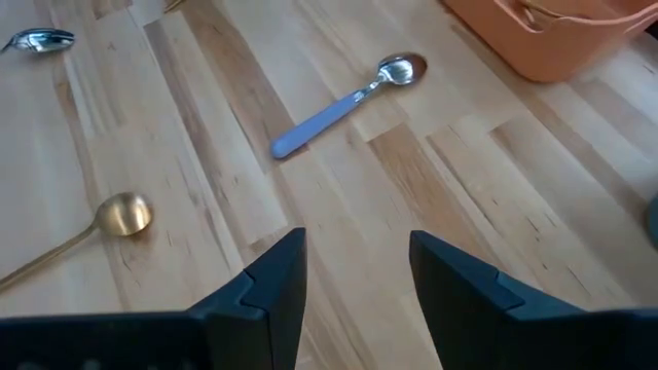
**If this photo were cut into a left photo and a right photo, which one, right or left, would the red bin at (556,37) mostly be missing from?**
left

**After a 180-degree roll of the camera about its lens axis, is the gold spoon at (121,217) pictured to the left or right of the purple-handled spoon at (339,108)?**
right

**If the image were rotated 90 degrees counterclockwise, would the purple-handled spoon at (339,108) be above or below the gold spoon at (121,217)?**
above

